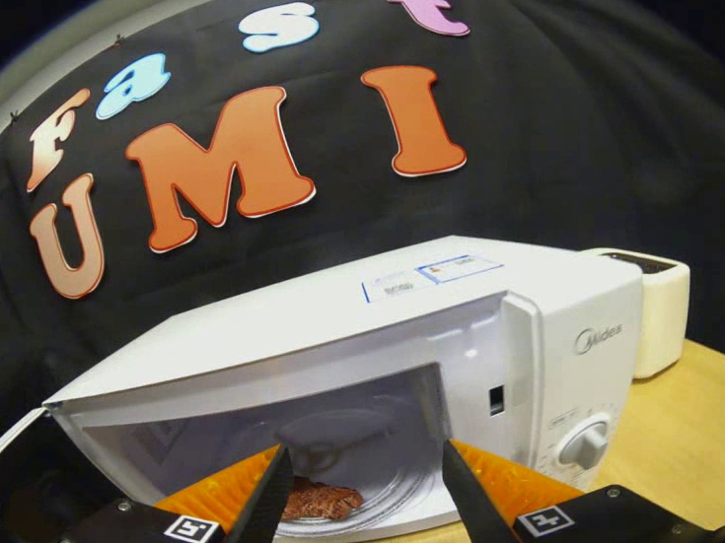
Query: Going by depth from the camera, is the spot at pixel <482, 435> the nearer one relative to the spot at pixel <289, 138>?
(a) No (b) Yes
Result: b
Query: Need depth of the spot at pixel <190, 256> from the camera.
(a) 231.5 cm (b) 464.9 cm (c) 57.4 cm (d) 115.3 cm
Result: c
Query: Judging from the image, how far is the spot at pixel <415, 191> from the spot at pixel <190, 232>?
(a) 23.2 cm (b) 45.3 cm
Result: b
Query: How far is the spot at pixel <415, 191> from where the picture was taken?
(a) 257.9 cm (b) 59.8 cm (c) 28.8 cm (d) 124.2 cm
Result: b
